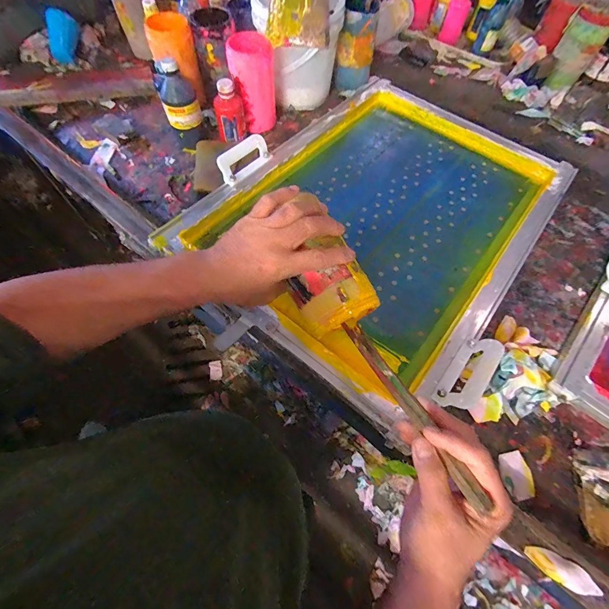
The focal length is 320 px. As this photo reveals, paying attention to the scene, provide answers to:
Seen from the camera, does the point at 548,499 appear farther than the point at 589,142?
No

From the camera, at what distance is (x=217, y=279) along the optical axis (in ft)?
1.14

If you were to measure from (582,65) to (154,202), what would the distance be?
3.853ft

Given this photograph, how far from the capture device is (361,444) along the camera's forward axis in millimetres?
1352

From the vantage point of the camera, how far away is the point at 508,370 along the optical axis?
499 mm

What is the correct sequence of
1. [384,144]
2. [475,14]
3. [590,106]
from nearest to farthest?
1. [384,144]
2. [590,106]
3. [475,14]

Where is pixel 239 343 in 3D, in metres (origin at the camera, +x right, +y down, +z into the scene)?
(-0.309, 0.183, 1.527)

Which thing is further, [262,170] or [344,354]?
[262,170]

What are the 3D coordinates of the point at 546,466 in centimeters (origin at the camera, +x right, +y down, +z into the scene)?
(36.1, 24.1, 48.2)

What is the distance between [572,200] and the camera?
72.9 centimetres

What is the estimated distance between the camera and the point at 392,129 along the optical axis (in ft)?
2.64

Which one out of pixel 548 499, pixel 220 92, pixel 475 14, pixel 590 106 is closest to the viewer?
pixel 548 499

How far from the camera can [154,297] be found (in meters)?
0.34

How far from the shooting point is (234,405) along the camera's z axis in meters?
1.46

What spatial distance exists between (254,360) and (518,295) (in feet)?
3.72

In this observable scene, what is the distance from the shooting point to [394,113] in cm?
83.6

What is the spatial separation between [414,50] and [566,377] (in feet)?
3.27

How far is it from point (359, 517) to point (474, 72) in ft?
5.15

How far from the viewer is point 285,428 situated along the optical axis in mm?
1433

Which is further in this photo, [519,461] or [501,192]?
[501,192]

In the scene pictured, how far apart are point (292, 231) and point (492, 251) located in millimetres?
466

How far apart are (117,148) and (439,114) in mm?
801

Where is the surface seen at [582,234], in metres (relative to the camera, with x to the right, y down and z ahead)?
(0.583, -0.147, 0.678)
